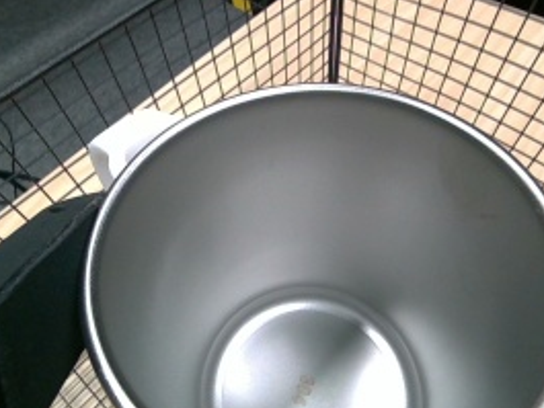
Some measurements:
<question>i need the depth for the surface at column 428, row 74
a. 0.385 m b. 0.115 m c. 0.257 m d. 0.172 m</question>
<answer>a. 0.385 m</answer>
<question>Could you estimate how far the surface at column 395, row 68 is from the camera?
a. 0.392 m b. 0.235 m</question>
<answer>a. 0.392 m</answer>
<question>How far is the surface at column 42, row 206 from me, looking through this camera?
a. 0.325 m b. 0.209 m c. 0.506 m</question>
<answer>a. 0.325 m</answer>
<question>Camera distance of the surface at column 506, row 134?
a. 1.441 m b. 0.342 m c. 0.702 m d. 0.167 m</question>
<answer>b. 0.342 m</answer>
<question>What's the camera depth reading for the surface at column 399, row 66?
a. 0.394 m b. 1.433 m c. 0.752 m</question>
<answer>a. 0.394 m</answer>
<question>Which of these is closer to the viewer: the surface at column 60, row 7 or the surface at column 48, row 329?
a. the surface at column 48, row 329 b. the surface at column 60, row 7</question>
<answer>a. the surface at column 48, row 329</answer>
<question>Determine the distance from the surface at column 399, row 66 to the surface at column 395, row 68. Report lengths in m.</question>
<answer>0.006 m.</answer>
